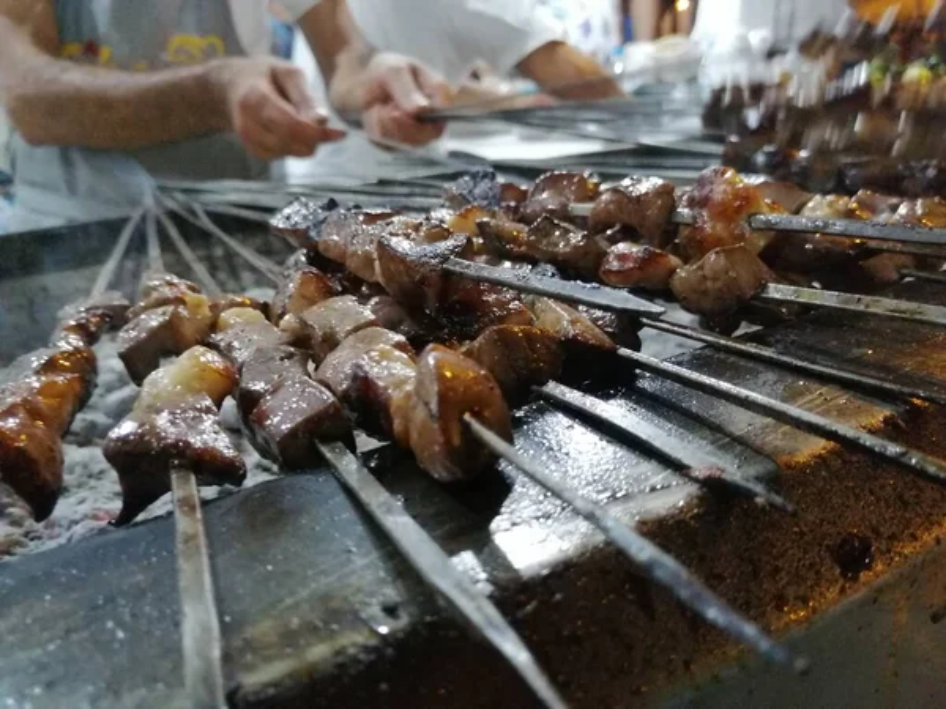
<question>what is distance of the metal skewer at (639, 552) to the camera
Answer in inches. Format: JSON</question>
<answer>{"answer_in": 18.1}</answer>
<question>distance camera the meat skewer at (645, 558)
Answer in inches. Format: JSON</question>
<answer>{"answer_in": 17.9}</answer>
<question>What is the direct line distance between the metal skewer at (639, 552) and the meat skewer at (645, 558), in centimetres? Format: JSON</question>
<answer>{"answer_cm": 0.5}</answer>
